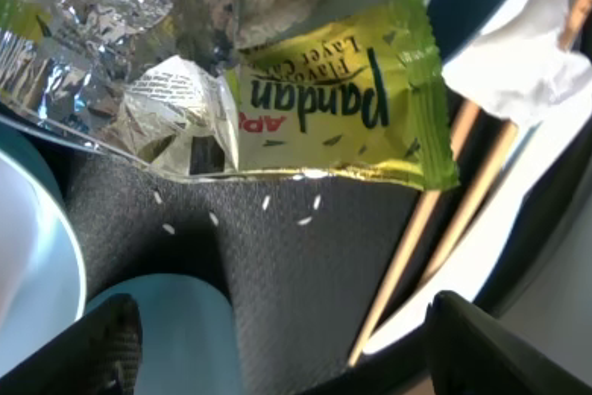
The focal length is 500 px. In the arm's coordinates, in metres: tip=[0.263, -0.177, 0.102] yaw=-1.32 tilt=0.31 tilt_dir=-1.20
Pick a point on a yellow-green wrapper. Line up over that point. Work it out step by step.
Yellow-green wrapper: at (336, 97)
Spot straight below the gripper: (196, 121)
Error right in the image ≈ 0.030 m
Error up in the image ≈ 0.026 m
Image right, in the arm's axes = (cos(yaw), sin(yaw)) = (cos(-1.32), sin(-1.32)) = (0.248, -0.969)
Image up, in the arm's axes = (-sin(yaw), cos(yaw)) = (0.969, 0.248)
Move = error right * image right + error up * image up = 0.030 * (0.248, -0.969) + 0.026 * (0.969, 0.248) = (0.033, -0.023) m
New position = tip + move = (0.263, -0.177) + (0.033, -0.023) = (0.296, -0.200) m
Distance to move = sqrt(0.033^2 + (-0.023)^2) = 0.040 m
Lined up before moving (within 0.02 m)? 0.040 >= 0.02, so no
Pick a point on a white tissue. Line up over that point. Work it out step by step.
White tissue: at (524, 61)
Spot straight below the gripper: (196, 121)
Error right in the image ≈ 0.117 m
Error up in the image ≈ 0.024 m
Image right, in the arm's axes = (cos(yaw), sin(yaw)) = (cos(-1.32), sin(-1.32)) = (0.248, -0.969)
Image up, in the arm's axes = (-sin(yaw), cos(yaw)) = (0.969, 0.248)
Move = error right * image right + error up * image up = 0.117 * (0.248, -0.969) + 0.024 * (0.969, 0.248) = (0.052, -0.107) m
New position = tip + move = (0.263, -0.177) + (0.052, -0.107) = (0.315, -0.284) m
Distance to move = sqrt(0.052^2 + (-0.107)^2) = 0.119 m
Lined up before moving (within 0.02 m)? 0.119 >= 0.02, so no
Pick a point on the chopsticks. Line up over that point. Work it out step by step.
Chopsticks: at (495, 167)
Spot straight below the gripper: (196, 121)
Error right in the image ≈ 0.133 m
Error up in the image ≈ -0.033 m
Image right, in the arm's axes = (cos(yaw), sin(yaw)) = (cos(-1.32), sin(-1.32)) = (0.248, -0.969)
Image up, in the arm's axes = (-sin(yaw), cos(yaw)) = (0.969, 0.248)
Move = error right * image right + error up * image up = 0.133 * (0.248, -0.969) + (-0.033) * (0.969, 0.248) = (0.001, -0.137) m
New position = tip + move = (0.263, -0.177) + (0.001, -0.137) = (0.264, -0.314) m
Distance to move = sqrt(0.001^2 + (-0.137)^2) = 0.137 m
Lined up before moving (within 0.02 m)? 0.137 >= 0.02, so no
